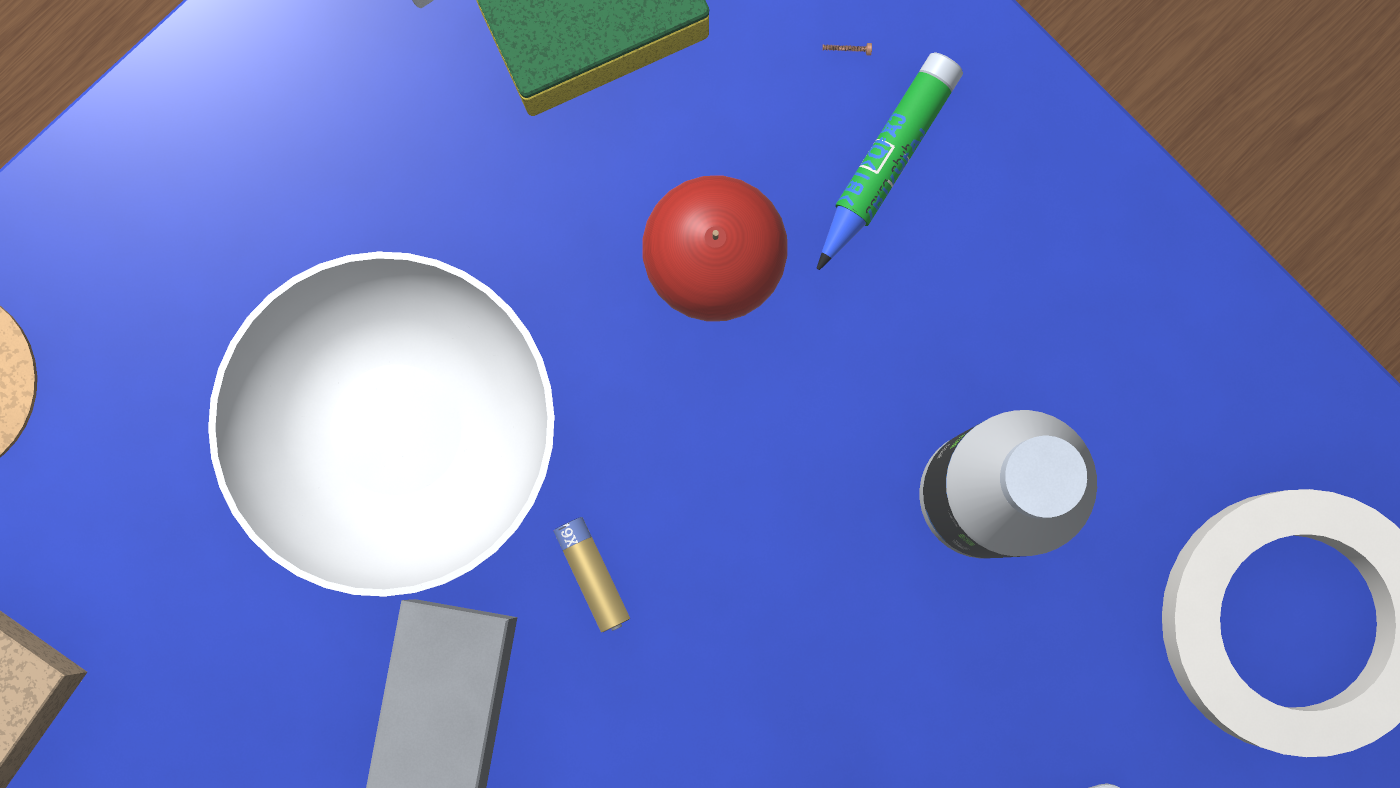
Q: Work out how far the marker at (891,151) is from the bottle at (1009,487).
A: 21.3 centimetres
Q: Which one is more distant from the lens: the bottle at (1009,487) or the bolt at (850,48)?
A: the bolt
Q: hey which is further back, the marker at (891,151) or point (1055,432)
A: the marker at (891,151)
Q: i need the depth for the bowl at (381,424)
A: 87.9 centimetres
